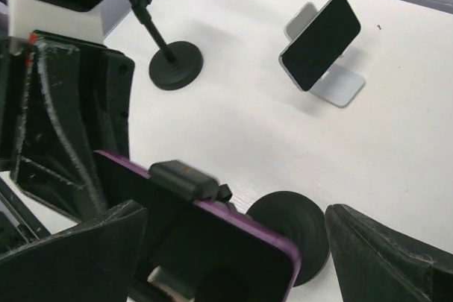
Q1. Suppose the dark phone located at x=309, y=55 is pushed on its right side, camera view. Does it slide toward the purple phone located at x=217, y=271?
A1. yes

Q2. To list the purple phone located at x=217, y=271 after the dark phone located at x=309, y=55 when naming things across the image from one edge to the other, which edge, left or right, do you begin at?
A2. right

